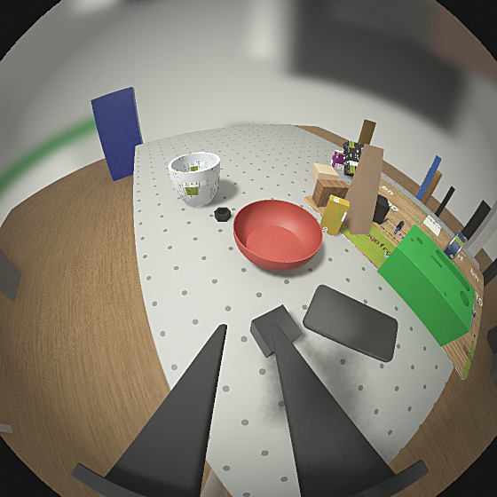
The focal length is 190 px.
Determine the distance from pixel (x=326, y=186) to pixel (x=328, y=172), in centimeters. 11.6 centimeters.
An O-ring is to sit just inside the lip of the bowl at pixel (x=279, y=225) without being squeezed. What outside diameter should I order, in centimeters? 12.3 centimeters.
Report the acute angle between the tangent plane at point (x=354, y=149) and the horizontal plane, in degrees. 53°.
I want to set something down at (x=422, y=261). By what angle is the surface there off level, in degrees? 0°.
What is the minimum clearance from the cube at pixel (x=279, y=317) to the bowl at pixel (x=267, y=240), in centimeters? 4.8 centimeters.
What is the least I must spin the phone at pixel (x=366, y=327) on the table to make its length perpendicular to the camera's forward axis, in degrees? 31°.
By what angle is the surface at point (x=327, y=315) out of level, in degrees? 0°.
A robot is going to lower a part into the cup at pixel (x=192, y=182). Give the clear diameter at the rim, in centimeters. 8.5 centimeters.
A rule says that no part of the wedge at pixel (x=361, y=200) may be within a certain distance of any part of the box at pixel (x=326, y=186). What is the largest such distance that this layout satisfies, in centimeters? 2.4 centimeters.
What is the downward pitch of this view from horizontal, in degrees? 49°.
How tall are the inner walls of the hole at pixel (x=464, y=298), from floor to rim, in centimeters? 1.2 centimeters.
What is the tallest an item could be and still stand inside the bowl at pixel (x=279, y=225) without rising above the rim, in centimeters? 3.9 centimeters.
